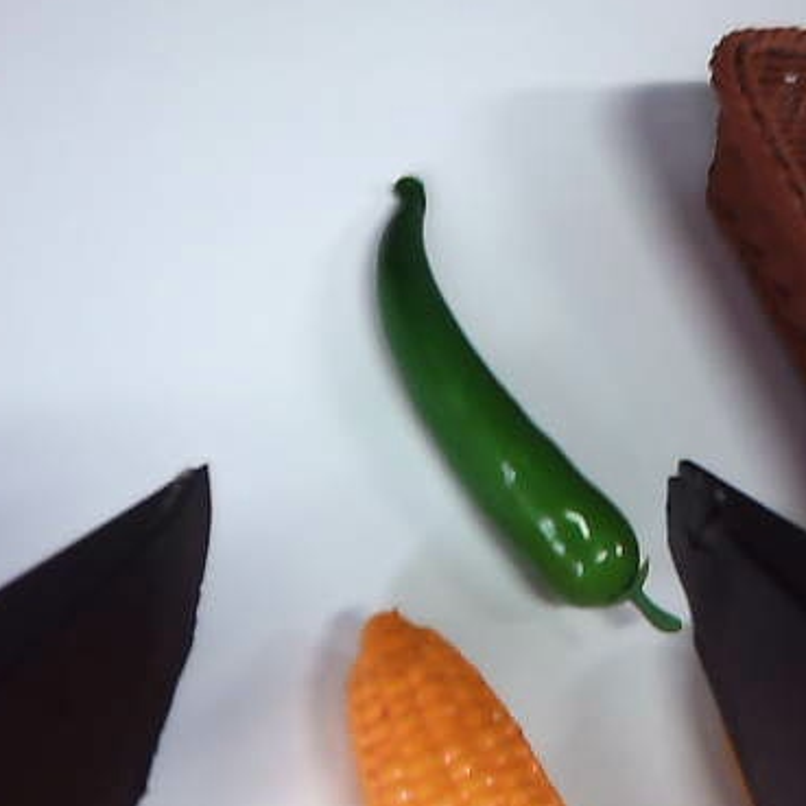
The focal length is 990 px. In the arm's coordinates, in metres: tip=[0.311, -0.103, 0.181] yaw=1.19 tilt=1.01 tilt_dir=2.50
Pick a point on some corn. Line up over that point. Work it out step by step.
Corn: at (440, 735)
Spot straight below the gripper: (211, 734)
Offset right in the picture ≈ 0.043 m
Offset up in the picture ≈ -0.006 m
Picture right, in the arm's axes = (cos(yaw), sin(yaw)) = (cos(1.19), sin(1.19)) = (0.372, 0.928)
Picture up, in the arm's axes = (-sin(yaw), cos(yaw)) = (-0.928, 0.372)
Move = offset right · picture right + offset up · picture up = 0.043 · (0.372, 0.928) + (-0.006) · (-0.928, 0.372) = (0.022, 0.038) m
Target = tip + move = (0.311, -0.103) + (0.022, 0.038) = (0.333, -0.065) m
Distance to move = √(0.022² + 0.038²) = 0.044 m
Lined up before moving (within 0.02 m)? 0.044 ≥ 0.02, so no
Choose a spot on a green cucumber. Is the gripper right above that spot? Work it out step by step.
Green cucumber: at (492, 418)
Spot straight below the gripper: (211, 734)
Offset right in the picture ≈ 0.066 m
Offset up in the picture ≈ 0.083 m
Picture right, in the arm's axes = (cos(yaw), sin(yaw)) = (cos(1.19), sin(1.19)) = (0.372, 0.928)
Picture up, in the arm's axes = (-sin(yaw), cos(yaw)) = (-0.928, 0.372)
Move = offset right · picture right + offset up · picture up = 0.066 · (0.372, 0.928) + 0.083 · (-0.928, 0.372) = (-0.052, 0.092) m
Target = tip + move = (0.311, -0.103) + (-0.052, 0.092) = (0.259, -0.011) m
Distance to move = √((-0.052)² + 0.092²) = 0.106 m
Lined up (within 0.02 m)? 0.106 ≥ 0.02, so no
